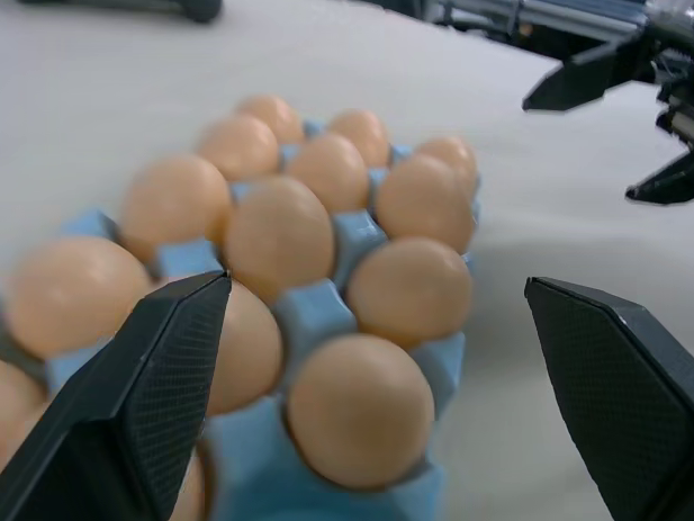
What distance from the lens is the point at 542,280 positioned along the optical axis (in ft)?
0.321

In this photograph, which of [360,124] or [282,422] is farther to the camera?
[360,124]

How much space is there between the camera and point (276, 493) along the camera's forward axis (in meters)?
0.114

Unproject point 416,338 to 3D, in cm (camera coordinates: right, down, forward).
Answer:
(2.4, 2.7, 15.2)

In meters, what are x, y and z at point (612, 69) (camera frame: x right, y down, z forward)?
(0.143, -0.103, 0.235)

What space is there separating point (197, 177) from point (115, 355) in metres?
0.122

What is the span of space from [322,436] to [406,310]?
54mm

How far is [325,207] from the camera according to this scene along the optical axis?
7.60 inches

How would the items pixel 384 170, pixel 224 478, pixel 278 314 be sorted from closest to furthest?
pixel 224 478
pixel 278 314
pixel 384 170

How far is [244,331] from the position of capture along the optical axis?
0.433ft

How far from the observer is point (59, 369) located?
12.3 centimetres

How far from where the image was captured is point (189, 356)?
0.077 meters

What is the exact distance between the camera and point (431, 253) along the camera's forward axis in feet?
0.529

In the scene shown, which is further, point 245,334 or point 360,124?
point 360,124

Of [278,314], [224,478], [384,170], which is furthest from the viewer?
[384,170]

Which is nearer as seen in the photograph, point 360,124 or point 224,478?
point 224,478

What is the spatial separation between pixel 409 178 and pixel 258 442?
0.123 metres

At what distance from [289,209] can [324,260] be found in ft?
0.074

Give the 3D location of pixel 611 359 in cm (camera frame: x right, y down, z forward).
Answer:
(4.3, 1.6, 7.1)

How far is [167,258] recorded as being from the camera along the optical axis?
15.8 centimetres

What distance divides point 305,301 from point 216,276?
61 millimetres

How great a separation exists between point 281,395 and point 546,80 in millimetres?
219

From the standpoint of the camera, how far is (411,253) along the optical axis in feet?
0.529
